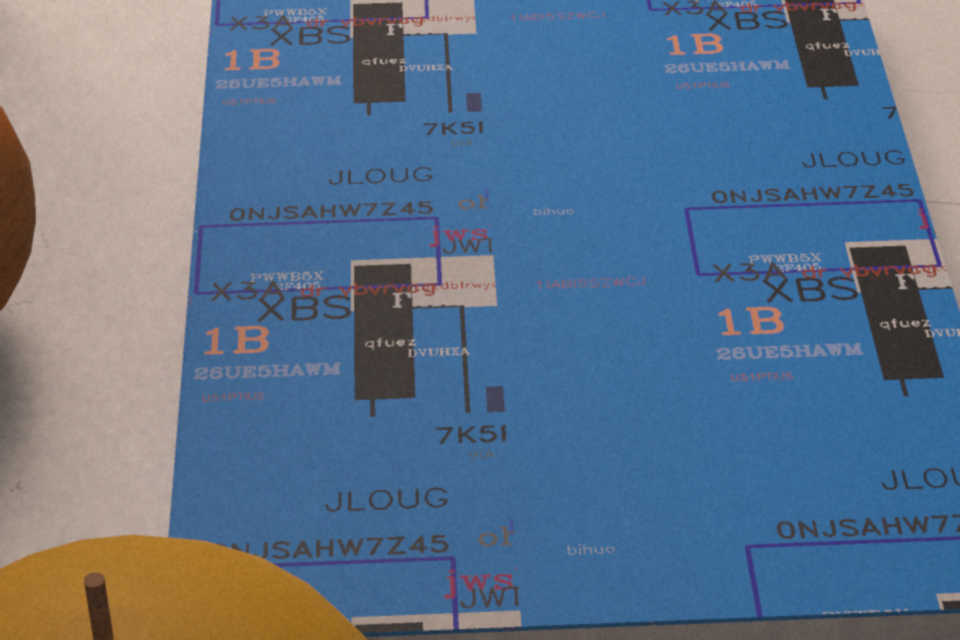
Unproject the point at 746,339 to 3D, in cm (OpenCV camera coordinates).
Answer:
(4.7, 0.3, 43.8)

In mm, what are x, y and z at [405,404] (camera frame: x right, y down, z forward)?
(-13, 15, 426)

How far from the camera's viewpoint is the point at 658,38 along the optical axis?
51.6cm

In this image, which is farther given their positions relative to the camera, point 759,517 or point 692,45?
point 692,45

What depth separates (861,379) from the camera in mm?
429

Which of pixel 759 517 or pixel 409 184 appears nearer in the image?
pixel 759 517

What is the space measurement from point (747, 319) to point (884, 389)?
0.029 meters

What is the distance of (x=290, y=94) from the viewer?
1.644 feet

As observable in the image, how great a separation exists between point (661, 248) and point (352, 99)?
7.8 centimetres

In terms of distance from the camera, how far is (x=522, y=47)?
514mm

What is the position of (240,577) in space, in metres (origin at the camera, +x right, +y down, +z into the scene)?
(-0.031, 0.033, 0.318)

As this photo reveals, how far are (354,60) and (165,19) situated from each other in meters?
0.062

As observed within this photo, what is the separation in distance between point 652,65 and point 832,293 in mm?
81

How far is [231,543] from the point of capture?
400 millimetres

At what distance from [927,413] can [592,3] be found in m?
0.144

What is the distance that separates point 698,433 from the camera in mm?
419

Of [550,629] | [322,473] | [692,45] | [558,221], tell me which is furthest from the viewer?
[692,45]

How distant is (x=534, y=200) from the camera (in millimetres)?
472

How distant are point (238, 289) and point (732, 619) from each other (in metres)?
0.119

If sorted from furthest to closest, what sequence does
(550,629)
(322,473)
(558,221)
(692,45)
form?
(692,45) → (558,221) → (322,473) → (550,629)

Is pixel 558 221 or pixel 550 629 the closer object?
pixel 550 629

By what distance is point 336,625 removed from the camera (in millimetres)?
320

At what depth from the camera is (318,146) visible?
0.487 metres
